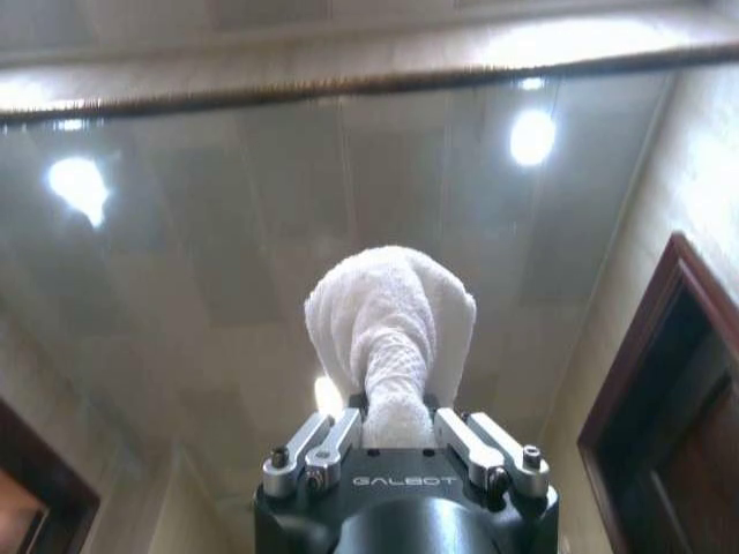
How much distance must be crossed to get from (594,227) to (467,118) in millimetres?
488

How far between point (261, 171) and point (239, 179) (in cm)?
6.4

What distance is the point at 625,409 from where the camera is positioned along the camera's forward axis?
1142mm

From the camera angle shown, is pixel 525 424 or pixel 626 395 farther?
pixel 525 424

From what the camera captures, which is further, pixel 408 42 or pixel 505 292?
pixel 505 292

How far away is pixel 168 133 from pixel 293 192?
12.62 inches

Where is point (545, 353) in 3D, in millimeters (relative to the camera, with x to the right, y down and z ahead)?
(626, 196, 1374)

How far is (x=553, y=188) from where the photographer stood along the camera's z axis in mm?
1025

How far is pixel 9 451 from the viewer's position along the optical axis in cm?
123.0

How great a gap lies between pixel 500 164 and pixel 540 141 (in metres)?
0.10

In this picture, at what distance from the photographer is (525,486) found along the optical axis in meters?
0.12

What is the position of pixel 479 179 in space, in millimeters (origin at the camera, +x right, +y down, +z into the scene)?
(279, -208, 1003)

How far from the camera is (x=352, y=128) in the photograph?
0.92m

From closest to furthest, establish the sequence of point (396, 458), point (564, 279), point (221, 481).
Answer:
point (396, 458) < point (564, 279) < point (221, 481)

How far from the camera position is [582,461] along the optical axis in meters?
1.34

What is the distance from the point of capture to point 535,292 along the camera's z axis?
1217mm

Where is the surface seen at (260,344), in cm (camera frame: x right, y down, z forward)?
(-40.2, 16.1, 130.0)

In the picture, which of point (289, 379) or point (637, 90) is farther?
point (289, 379)

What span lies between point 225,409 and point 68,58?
1005 mm

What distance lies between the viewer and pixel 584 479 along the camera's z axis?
135.1 cm

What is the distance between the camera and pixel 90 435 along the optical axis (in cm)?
146.8

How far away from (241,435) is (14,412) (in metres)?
0.73

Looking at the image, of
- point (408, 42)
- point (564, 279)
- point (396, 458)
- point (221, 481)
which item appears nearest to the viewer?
point (396, 458)
